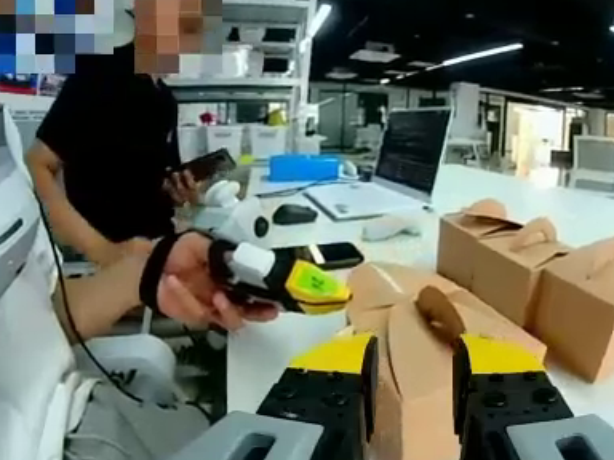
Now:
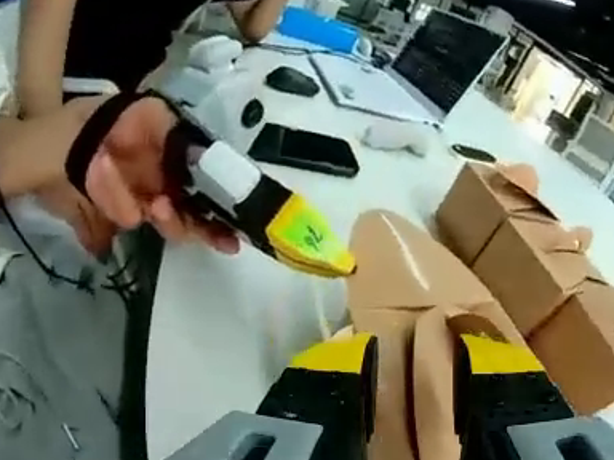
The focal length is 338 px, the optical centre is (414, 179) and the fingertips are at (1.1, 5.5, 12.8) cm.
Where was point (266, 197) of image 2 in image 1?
[283, 268]
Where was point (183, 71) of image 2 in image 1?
[203, 210]
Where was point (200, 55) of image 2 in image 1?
[212, 198]
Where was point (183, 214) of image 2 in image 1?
[235, 305]
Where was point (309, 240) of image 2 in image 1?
[315, 285]
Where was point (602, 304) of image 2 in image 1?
[570, 265]
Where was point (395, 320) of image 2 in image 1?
[385, 318]
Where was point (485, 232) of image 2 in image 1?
[469, 262]
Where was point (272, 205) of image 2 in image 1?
[287, 269]
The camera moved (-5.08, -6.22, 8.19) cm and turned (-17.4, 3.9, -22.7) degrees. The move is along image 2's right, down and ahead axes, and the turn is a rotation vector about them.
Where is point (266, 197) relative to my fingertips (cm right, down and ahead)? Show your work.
Match in image 1: (283, 268)
Lens distortion: large, but it has little effect on this depth
Corrected for the turn = (283, 268) rotated by (17.4, -3.9, 22.7) degrees = (253, 104)
Disparity in y = 104 - 197 = -93 px
Pixels from centre = 104 - 179 = -75 px
Depth = (focal length × move down - pixels from centre × move ahead) / disparity = (338 × (-6.22) - (-75) × 8.19) / (-93) = (-2102.36 - (-614.25)) / (-93) = -1488.11 / (-93) = 16.0 cm
Right of the camera ≈ -7.5 cm
Down from the camera ≈ 0.9 cm
Offset = (right, down, depth) - fingertips = (-7.5, 0.9, 16.0) - (1.1, 5.5, 12.8) = (-8.6, -4.6, 3.2) cm
Between the fingers? no
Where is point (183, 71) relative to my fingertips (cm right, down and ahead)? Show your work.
Match in image 1: (203, 210)
Lens distortion: too large to triangulate
Depth ≈ 17.7 cm
Right of the camera ≈ -15.4 cm
Down from the camera ≈ -7.2 cm
Offset = (right, down, depth) - fingertips = (-15.4, -7.2, 17.7) - (1.1, 5.5, 12.8) = (-16.5, -12.7, 4.9) cm
Between the fingers? no
